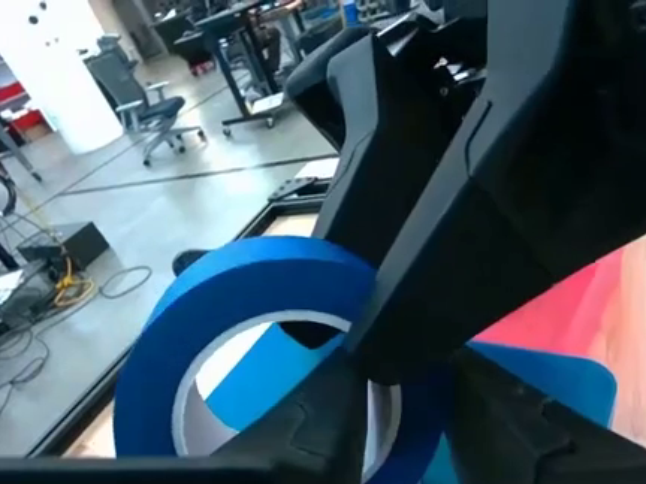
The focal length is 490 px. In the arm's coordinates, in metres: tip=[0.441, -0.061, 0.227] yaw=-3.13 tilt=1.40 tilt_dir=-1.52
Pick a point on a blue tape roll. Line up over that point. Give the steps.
Blue tape roll: pixel (268, 275)
Spot straight below the gripper: (404, 357)
Error right in the image ≈ -0.019 m
Error up in the image ≈ -0.010 m (measured parallel to the ground, though from here the point appears above the landing spot)
Image right, in the arm's axes = (cos(yaw), sin(yaw)) = (cos(-3.13), sin(-3.13)) = (-1.000, -0.012)
Image up, in the arm's axes = (-sin(yaw), cos(yaw)) = (0.012, -1.000)
Move = error right × image right + error up × image up = -0.019 × (-1.000, -0.012) + (-0.010) × (0.012, -1.000) = (0.019, 0.010) m
New position = tip + move = (0.441, -0.061) + (0.019, 0.010) = (0.460, -0.051) m
Distance to move = √(0.019² + 0.010²) = 0.021 m
Already lined up (within 0.02 m)? 0.021 ≥ 0.02, so no
